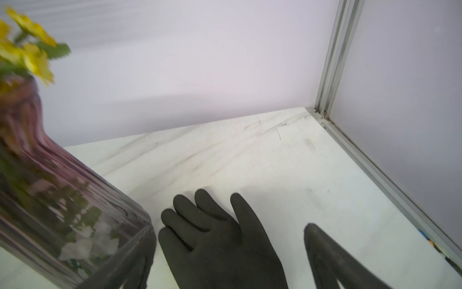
Query: In the camera image, which way should you not move to go from the black glove at (219, 253) toward the vase at (74, 228), right or left?
Result: Right.
Query: Moving the vase at (74, 228) away from the photo's centre by pushing: which side is the pusher on, left or right?
Result: Right.
